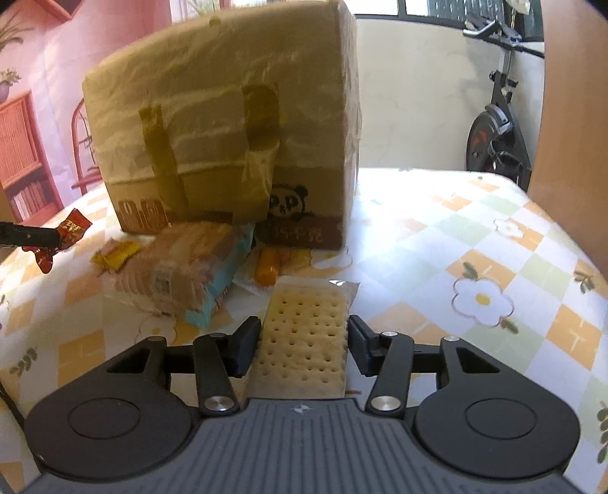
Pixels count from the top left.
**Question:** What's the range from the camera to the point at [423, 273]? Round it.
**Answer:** The distance between the lens and the point at [423, 273] is 0.23 m.

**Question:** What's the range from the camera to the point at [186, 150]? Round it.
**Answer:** The distance between the lens and the point at [186, 150] is 0.23 m.

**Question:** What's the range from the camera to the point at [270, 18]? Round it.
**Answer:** The distance between the lens and the point at [270, 18] is 0.15 m.

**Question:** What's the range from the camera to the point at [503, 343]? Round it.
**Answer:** The distance between the lens and the point at [503, 343] is 0.16 m.

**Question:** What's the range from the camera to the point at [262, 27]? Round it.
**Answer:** The distance between the lens and the point at [262, 27] is 0.15 m.

